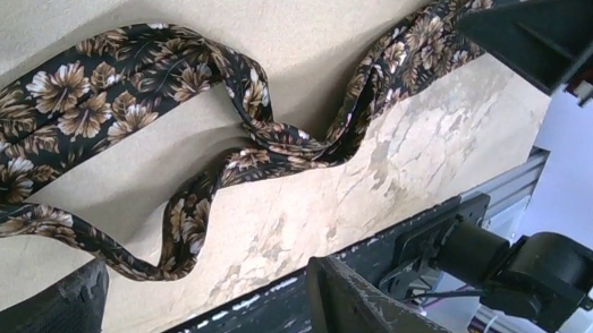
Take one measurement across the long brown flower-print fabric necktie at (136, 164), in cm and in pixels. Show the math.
Physical span ≈ 12.2 cm
Endpoints: (106, 32), (163, 280)
Span in the image = √((163 - 106)² + (280 - 32)²) = 254 px
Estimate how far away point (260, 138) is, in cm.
26.8
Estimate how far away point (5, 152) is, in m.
0.19
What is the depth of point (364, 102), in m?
0.31
